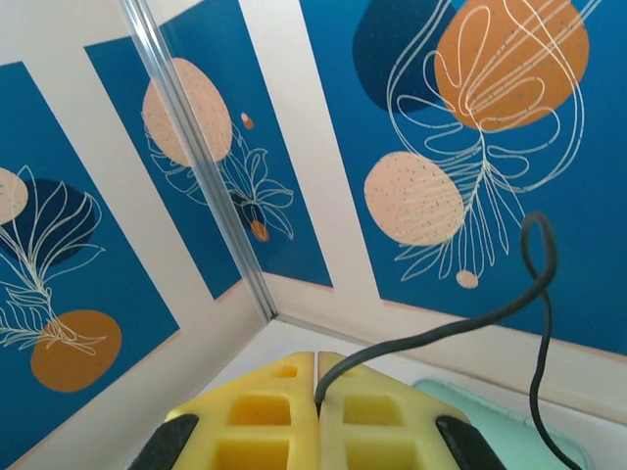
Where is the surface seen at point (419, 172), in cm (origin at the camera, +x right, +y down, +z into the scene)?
(16.2, -9.3, 57.7)

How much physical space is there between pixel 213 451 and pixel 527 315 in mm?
644

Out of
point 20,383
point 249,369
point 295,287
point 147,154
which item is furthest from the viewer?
point 295,287

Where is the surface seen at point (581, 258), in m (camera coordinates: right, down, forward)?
(0.349, 0.031, 0.493)

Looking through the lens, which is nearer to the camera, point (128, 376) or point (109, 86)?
point (109, 86)

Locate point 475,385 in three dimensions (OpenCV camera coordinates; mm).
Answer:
(305, 279, 710)

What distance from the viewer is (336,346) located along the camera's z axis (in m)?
0.895

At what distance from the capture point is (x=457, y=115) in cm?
49.7

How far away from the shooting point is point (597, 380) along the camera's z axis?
0.572 m

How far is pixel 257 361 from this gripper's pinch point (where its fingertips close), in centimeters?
88.6

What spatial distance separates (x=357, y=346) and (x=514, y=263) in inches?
17.02

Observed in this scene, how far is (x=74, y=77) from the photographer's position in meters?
0.708

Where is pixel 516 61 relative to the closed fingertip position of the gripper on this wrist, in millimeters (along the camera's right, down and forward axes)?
(227, -227, 330)

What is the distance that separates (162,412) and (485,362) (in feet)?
2.374

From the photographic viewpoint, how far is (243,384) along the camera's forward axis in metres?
0.075

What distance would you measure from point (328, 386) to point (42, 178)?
31.19 inches

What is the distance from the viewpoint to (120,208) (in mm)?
791

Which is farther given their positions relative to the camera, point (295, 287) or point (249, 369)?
point (295, 287)

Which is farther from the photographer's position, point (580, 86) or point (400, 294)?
point (400, 294)

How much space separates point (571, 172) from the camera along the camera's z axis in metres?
0.447

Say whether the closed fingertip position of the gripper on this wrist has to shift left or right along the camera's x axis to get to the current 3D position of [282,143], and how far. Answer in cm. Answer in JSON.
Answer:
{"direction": "left", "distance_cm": 5.6}

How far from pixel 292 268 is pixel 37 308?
51.8 cm

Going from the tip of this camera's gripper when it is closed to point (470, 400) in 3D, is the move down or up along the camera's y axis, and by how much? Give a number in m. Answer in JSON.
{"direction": "down", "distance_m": 0.216}

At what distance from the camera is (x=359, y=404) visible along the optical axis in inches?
2.81

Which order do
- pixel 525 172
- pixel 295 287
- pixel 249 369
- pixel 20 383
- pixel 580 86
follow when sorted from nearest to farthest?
pixel 580 86 < pixel 525 172 < pixel 20 383 < pixel 249 369 < pixel 295 287

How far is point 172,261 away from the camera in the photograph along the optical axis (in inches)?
34.91

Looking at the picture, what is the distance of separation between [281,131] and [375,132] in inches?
7.96
